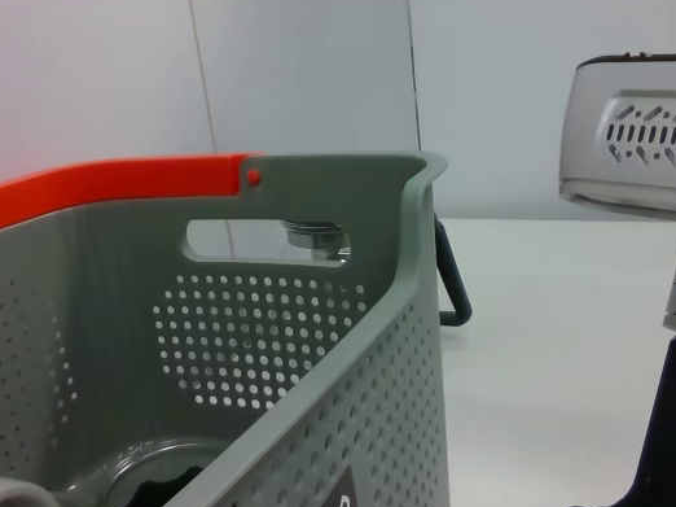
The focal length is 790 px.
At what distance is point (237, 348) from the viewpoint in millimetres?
479

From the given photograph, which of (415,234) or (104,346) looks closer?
(415,234)

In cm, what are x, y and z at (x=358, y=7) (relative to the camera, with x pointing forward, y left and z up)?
(82.3, -2.1, 25.8)

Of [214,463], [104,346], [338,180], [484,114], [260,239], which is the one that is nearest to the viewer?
[214,463]

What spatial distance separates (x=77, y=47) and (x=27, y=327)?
17.9 cm

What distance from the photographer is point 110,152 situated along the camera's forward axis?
527mm

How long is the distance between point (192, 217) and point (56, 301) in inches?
3.74

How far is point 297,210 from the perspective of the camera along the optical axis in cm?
43.5

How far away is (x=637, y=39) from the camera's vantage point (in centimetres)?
84.3

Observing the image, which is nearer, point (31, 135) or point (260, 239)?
point (31, 135)

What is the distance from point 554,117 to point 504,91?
64mm

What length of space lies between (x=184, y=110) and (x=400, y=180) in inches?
10.06

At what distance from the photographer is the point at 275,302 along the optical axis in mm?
459

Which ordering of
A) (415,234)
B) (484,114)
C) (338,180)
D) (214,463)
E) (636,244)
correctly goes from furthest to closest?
1. (484,114)
2. (636,244)
3. (338,180)
4. (415,234)
5. (214,463)

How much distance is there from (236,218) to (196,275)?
0.048m

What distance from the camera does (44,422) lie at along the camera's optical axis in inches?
18.32

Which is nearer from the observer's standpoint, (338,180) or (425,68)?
(338,180)

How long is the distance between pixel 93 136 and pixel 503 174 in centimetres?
56.0

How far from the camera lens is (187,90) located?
59.2cm

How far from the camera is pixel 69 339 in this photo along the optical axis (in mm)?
477

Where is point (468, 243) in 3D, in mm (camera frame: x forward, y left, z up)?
(863, -142, 11)

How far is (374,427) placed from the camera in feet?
0.974

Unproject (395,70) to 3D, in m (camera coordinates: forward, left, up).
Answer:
(0.912, -0.067, 0.212)
